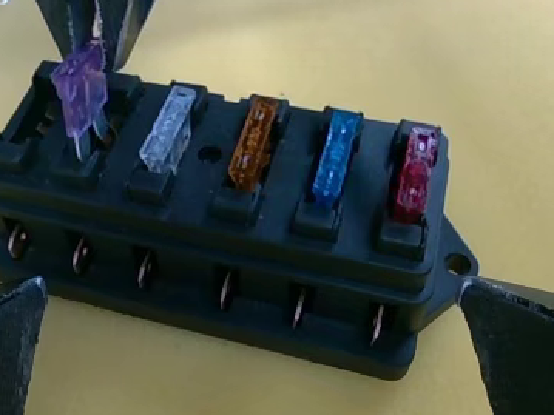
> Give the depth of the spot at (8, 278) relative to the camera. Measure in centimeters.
12.8 centimeters
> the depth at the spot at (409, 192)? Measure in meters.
0.119 meters
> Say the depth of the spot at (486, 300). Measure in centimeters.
10.0 centimeters
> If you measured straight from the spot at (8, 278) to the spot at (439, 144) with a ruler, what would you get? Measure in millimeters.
95 millimeters
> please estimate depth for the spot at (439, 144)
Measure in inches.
5.1 inches
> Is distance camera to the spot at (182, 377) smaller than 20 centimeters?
yes
